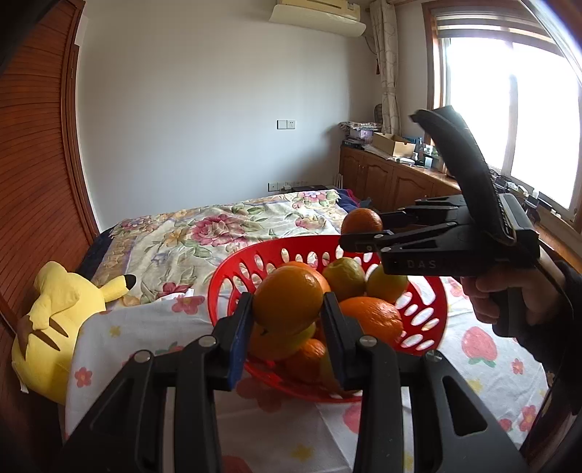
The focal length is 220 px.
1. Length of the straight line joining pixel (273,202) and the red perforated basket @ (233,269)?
42.5 in
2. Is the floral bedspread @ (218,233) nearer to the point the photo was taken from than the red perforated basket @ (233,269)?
No
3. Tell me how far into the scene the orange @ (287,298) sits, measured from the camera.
4.1 in
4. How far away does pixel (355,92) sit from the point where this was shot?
71.7 in
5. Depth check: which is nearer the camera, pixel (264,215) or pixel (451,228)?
Pixel (451,228)
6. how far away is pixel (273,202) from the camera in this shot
50.9 in
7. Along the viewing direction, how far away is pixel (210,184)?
73.8 in
